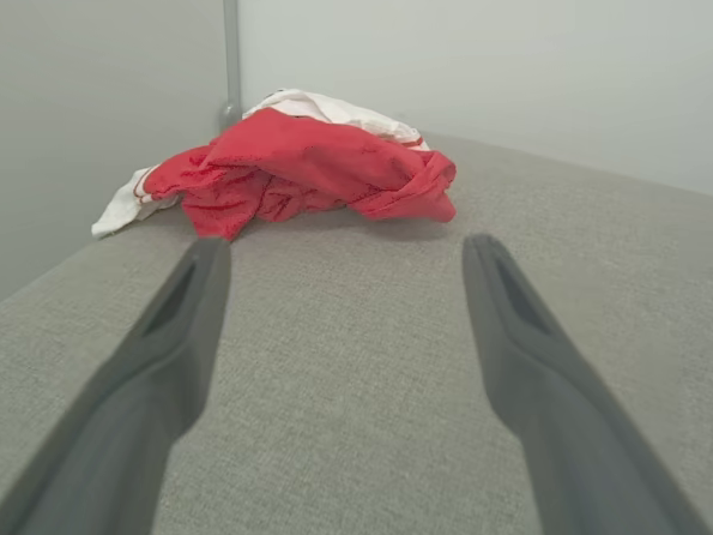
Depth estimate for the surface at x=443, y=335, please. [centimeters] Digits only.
31.1
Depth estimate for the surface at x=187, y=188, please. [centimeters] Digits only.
36.5
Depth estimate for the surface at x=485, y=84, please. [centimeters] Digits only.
73.3
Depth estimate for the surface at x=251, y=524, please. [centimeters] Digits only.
23.5
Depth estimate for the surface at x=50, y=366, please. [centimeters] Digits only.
30.0
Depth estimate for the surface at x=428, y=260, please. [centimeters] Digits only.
36.5
